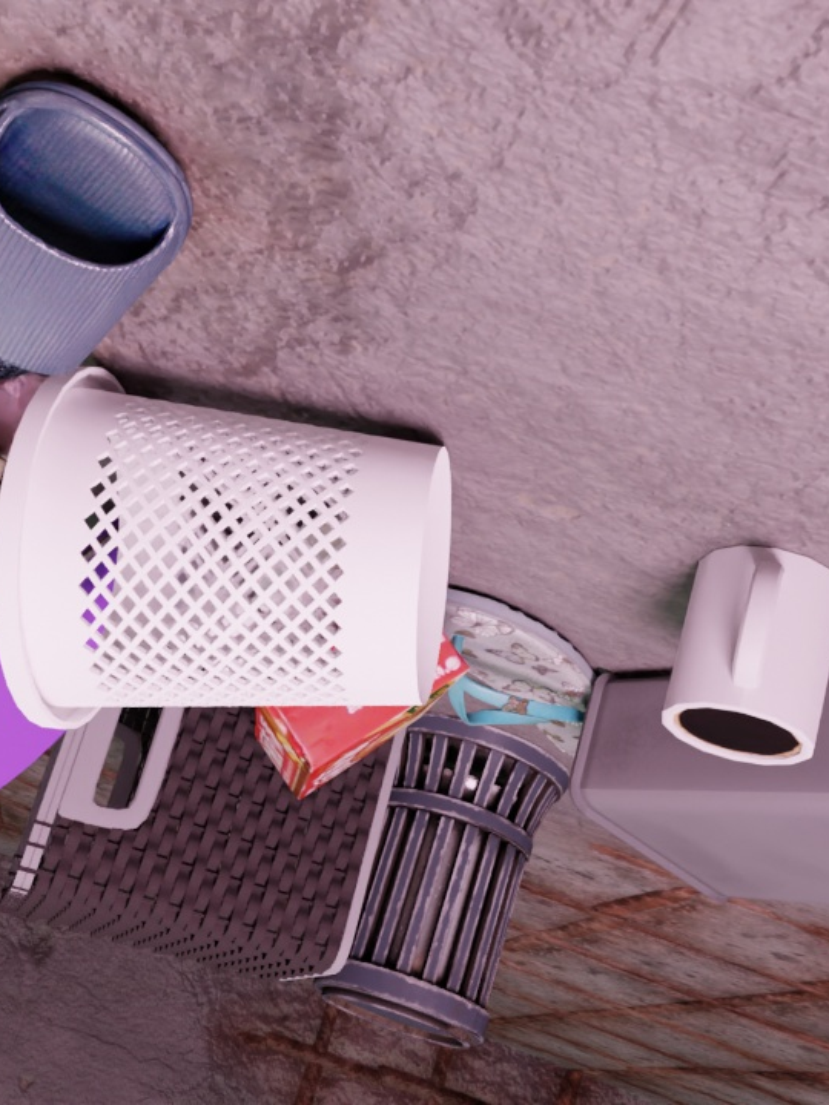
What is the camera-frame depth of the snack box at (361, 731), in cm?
91.8
